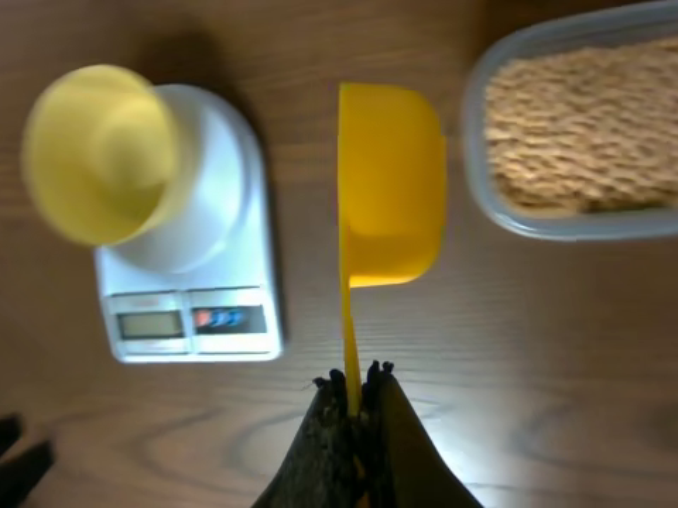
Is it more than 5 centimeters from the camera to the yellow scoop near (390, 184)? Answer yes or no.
yes
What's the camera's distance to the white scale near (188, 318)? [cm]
37.3 centimeters
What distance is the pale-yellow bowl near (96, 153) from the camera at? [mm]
353 millimeters
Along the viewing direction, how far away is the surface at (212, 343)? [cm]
37.2 centimeters
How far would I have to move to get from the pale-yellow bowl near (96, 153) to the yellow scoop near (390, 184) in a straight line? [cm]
31.7 centimeters
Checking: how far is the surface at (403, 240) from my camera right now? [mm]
115 millimeters
